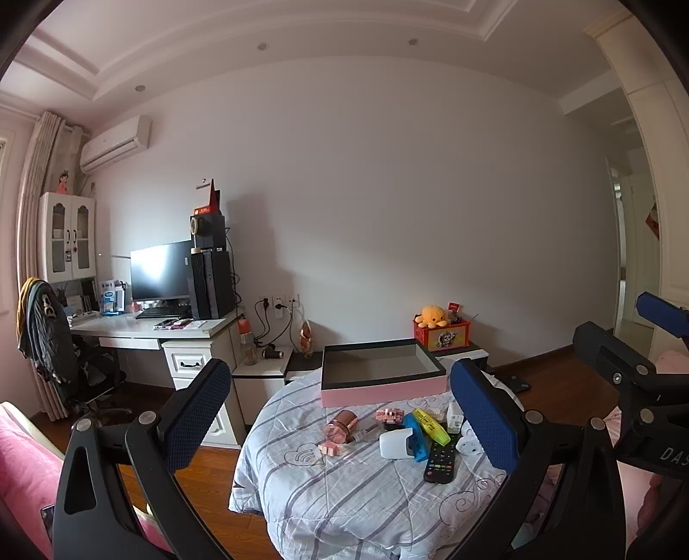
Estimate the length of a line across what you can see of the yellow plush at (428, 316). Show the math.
True span ≈ 18.8 cm
Endpoints: (414, 319), (445, 314)
Span in the image = √((445 − 414)² + (319 − 314)²) = 31 px
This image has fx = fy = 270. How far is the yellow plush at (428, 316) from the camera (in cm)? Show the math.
Depth = focal length × true span ÷ span in the image = 270 × 18.8 ÷ 31 = 163.7 cm
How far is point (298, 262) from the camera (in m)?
1.63
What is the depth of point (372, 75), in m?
1.52
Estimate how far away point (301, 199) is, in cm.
159.7
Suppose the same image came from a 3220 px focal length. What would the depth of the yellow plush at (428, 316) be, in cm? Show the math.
Depth = focal length × true span ÷ span in the image = 3220 × 18.8 ÷ 31 = 1952.8 cm
